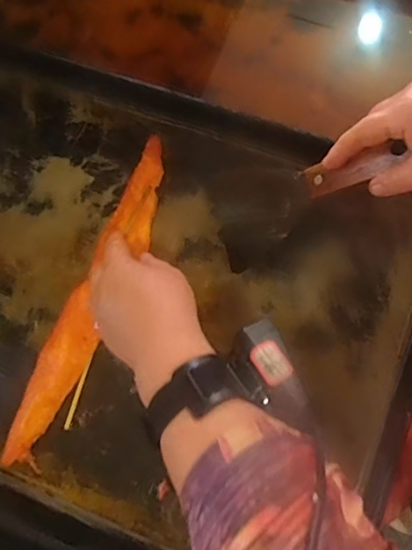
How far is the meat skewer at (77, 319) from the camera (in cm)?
48.9
